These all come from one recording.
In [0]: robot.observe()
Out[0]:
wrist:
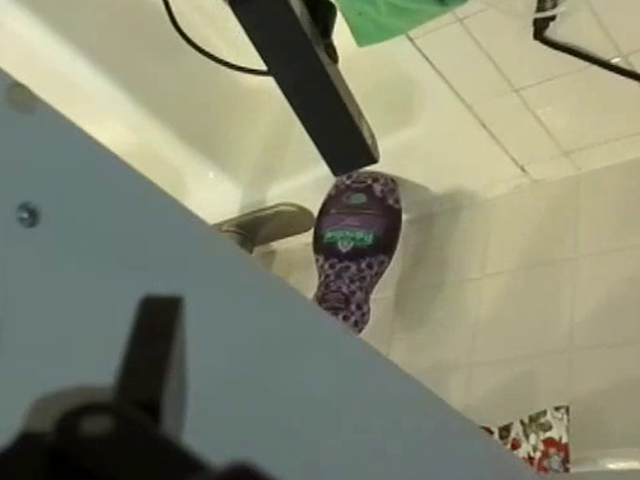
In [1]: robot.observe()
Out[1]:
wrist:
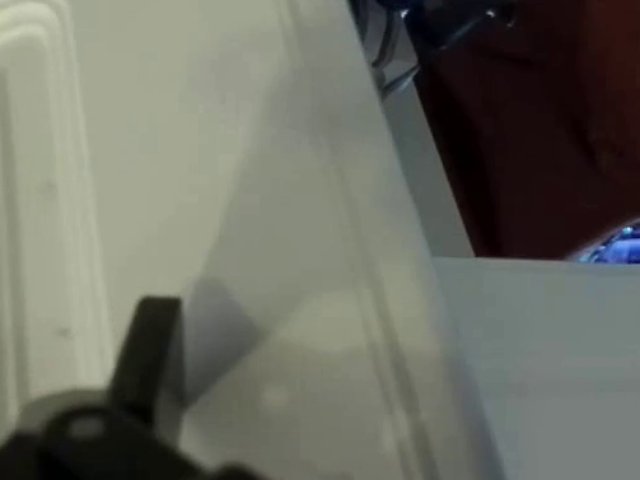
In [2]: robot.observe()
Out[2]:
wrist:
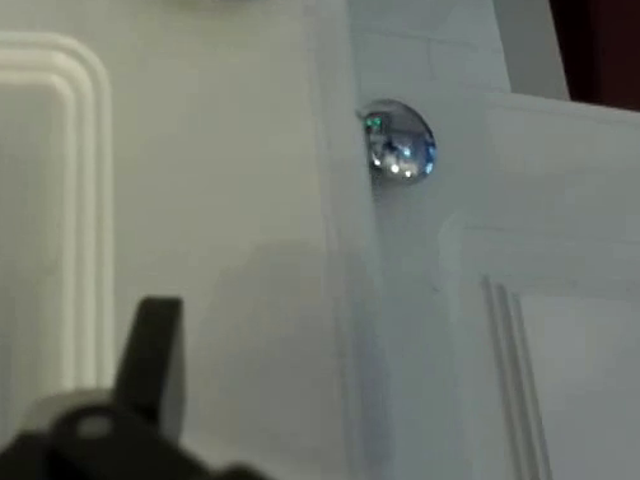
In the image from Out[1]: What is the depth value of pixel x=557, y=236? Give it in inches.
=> 65.1 inches
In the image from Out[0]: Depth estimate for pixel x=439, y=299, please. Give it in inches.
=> 43.2 inches
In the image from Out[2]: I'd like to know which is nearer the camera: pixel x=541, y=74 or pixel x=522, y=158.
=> Pixel x=522, y=158
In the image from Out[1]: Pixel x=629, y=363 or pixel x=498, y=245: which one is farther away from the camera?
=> Pixel x=498, y=245
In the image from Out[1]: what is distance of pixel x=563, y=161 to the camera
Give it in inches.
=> 66.8 inches
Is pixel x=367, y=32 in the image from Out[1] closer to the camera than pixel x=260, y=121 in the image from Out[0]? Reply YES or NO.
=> YES
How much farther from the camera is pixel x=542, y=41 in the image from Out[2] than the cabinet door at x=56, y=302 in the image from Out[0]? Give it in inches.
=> 21.6 inches
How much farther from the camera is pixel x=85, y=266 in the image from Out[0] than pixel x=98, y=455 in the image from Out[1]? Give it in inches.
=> 9.2 inches
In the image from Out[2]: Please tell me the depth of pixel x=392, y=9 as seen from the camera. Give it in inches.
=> 31.6 inches
